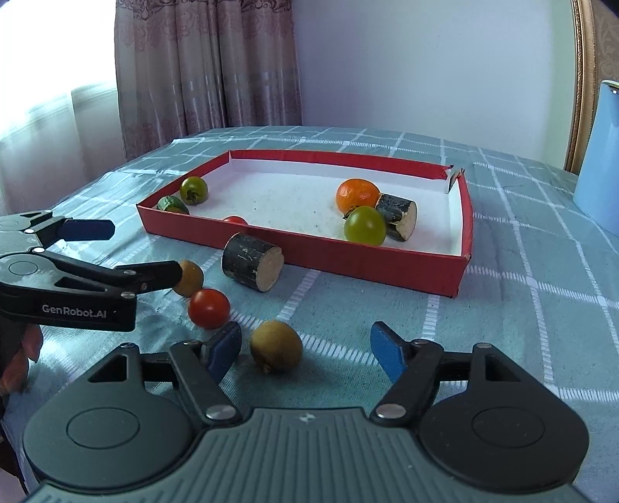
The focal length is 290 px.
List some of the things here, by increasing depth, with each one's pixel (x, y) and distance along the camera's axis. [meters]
- brown round fruit: [275, 346]; 0.141 m
- red cherry tomato: [207, 308]; 0.171 m
- black bark wood piece: [257, 264]; 0.189 m
- brown round fruit: [192, 281]; 0.196 m
- green tomato: [364, 224]; 0.223 m
- black bark wood piece: [399, 214]; 0.229 m
- orange tomato: [352, 194]; 0.267 m
- green tomato: [194, 190]; 0.319 m
- red white box: [285, 199]; 0.322 m
- patterned curtain: [184, 67]; 0.805 m

